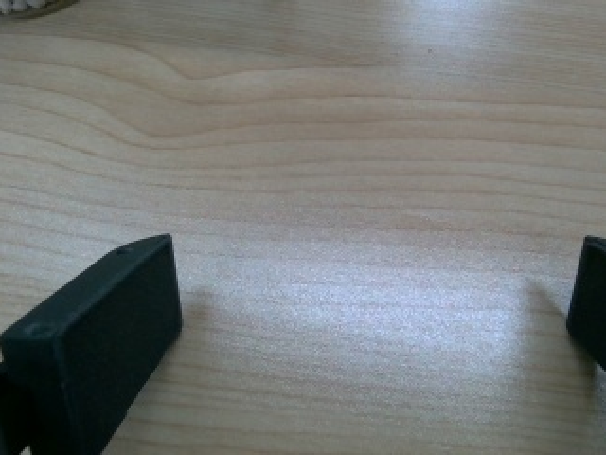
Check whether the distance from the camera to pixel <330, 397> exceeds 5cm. yes
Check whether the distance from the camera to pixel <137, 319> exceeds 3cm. yes
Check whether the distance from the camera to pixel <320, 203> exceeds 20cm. no
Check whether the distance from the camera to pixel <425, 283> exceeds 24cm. no
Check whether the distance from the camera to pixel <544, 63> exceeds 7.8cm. yes
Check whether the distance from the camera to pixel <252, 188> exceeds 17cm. no
